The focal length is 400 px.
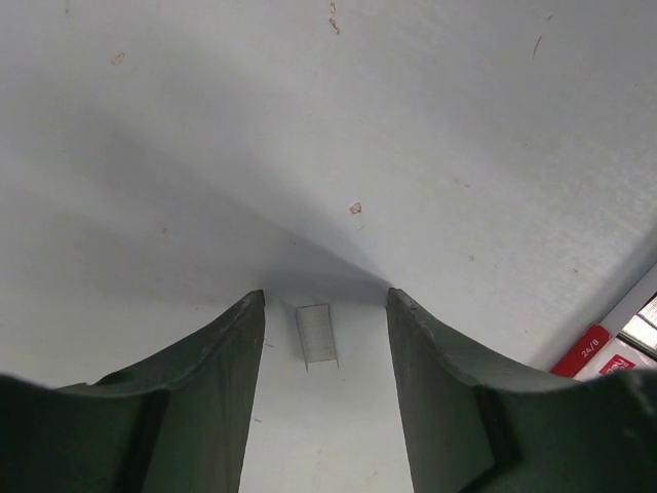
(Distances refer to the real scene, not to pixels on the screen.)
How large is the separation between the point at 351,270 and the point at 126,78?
99 millimetres

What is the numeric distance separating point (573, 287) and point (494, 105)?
7.8 centimetres

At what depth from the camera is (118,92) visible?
5.03 inches

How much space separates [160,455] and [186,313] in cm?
9.9

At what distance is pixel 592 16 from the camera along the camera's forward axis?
12.1 cm

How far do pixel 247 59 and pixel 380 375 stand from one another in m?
0.13

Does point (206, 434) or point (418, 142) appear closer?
point (206, 434)

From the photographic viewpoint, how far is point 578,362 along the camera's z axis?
15.9cm

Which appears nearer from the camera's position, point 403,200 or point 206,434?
point 206,434

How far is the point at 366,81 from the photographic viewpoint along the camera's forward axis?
0.13 meters

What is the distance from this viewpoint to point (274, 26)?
0.398 feet

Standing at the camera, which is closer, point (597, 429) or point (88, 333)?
point (597, 429)

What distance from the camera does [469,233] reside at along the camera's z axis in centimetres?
14.7

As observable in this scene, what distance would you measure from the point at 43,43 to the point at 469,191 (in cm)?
14.5

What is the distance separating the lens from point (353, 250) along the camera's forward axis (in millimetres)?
148

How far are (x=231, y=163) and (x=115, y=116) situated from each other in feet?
0.13

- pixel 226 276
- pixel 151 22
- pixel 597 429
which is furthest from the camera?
pixel 226 276

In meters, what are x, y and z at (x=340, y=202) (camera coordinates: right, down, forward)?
(0.003, -0.017, 0.142)

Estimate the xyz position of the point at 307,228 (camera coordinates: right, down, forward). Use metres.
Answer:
(-0.009, -0.008, 0.145)

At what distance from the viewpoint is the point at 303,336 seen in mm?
162

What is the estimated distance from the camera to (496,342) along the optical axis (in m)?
0.16

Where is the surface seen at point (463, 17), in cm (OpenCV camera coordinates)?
(4.0, -7.1, 12.1)

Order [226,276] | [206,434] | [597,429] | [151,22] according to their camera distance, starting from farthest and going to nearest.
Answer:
[226,276], [151,22], [206,434], [597,429]
